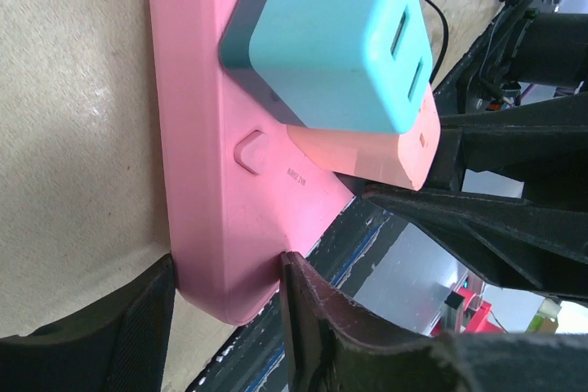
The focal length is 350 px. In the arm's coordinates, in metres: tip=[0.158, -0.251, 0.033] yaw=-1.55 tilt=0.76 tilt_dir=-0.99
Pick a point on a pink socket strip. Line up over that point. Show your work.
Pink socket strip: pixel (385, 158)
Going straight down, the gripper lands at: (233, 256)
Gap right in the picture ≈ 0.030 m
Gap up in the picture ≈ 0.049 m
Picture right, in the arm's axes = (cos(yaw), sin(yaw)) = (cos(-1.55), sin(-1.55)) = (0.021, -1.000)
Picture up, in the arm's axes = (-sin(yaw), cos(yaw)) = (1.000, 0.021)
Move = gap right × picture right + gap up × picture up = 0.030 × (0.021, -1.000) + 0.049 × (1.000, 0.021) = (0.050, -0.029) m
Target = tip + move = (0.158, -0.251) + (0.050, -0.029) = (0.208, -0.280) m
Length of the move = √(0.050² + (-0.029)²) = 0.058 m
Lined up before moving (within 0.02 m)? 0.058 ≥ 0.02, so no
